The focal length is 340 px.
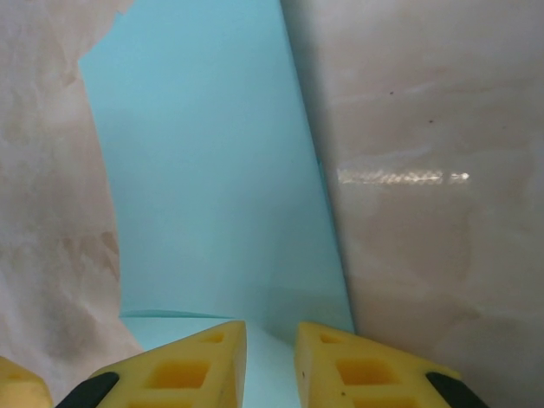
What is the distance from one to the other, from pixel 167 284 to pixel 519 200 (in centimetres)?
10.7

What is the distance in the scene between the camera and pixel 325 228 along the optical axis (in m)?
0.085

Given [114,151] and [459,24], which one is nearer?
[459,24]

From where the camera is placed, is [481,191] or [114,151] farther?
[114,151]

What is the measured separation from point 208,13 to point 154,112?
36mm

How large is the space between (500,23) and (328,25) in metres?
0.034

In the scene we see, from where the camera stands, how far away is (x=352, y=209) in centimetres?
8.1

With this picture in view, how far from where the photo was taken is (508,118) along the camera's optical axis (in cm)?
6.2

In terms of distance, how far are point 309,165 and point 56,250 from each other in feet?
0.479

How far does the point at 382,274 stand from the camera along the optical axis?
0.257ft

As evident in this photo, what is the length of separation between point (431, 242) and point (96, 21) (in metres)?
0.135

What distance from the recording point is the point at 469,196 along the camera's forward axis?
67 millimetres

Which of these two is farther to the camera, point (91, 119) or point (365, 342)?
point (91, 119)

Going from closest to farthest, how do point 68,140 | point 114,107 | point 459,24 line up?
point 459,24
point 114,107
point 68,140

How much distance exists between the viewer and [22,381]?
0.437 feet

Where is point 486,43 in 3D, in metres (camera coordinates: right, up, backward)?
(0.040, 0.030, -0.062)

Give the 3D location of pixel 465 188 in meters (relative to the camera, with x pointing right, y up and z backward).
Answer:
(0.038, 0.003, -0.067)

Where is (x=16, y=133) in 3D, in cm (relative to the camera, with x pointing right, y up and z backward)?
(-13.2, 3.6, -17.5)

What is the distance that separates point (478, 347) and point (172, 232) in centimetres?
9.3

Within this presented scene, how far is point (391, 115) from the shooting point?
0.073 m

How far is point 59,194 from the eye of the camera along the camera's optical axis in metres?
0.158

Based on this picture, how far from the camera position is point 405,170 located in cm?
7.3

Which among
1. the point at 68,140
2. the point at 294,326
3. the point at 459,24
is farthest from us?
the point at 68,140
